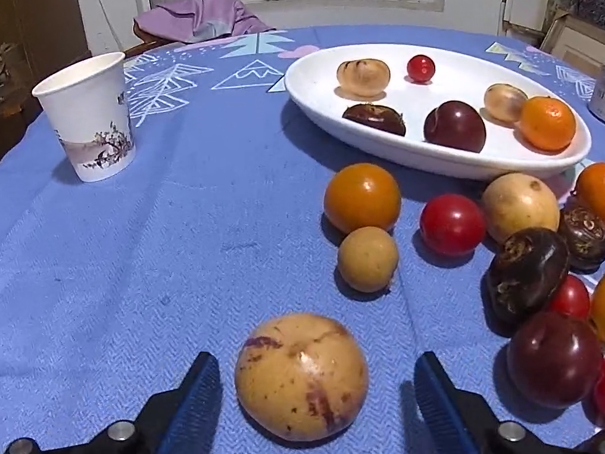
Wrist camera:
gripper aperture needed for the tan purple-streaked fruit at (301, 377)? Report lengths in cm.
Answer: 4.2 centimetres
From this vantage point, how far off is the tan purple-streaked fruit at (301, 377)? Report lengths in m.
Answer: 0.102 metres
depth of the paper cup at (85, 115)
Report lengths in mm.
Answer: 197 millimetres
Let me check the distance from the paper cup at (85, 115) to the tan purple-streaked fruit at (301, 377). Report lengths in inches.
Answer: 8.8 inches
